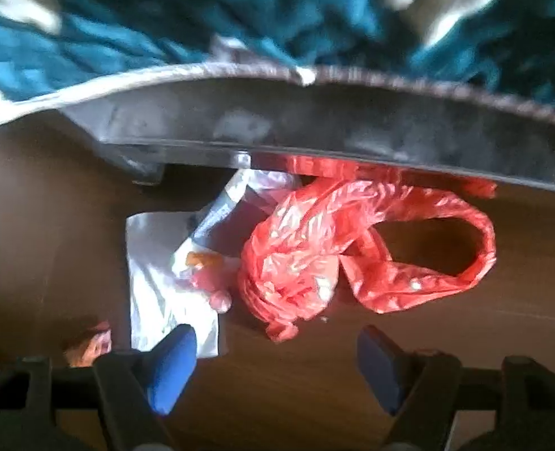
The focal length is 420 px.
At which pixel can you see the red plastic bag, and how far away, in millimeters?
(345, 247), 306 millimeters

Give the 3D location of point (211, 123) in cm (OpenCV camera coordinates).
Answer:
(-4.2, -6.4, 25.6)

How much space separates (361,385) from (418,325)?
6.2 cm

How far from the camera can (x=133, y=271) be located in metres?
0.35

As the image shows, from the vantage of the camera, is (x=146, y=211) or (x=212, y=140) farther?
(x=146, y=211)

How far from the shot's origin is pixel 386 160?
23.0 centimetres

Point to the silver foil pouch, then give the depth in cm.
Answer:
(158,297), 34.1 cm

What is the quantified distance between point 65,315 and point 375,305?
0.963ft

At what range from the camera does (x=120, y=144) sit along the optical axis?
0.27 metres

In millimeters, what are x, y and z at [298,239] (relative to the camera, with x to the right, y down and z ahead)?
(14, 10, 286)

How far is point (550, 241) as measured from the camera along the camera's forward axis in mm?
292

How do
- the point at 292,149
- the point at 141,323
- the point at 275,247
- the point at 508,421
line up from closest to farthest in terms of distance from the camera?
the point at 508,421 < the point at 292,149 < the point at 275,247 < the point at 141,323

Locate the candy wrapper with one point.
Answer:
[90,343]

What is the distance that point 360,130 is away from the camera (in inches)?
9.16

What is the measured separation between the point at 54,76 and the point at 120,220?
0.25 m

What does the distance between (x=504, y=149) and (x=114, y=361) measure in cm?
21.9

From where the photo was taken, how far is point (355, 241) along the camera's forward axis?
0.31m

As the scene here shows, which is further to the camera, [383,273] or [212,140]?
[383,273]

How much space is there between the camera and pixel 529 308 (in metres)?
0.28

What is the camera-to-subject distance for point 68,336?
1.193 ft
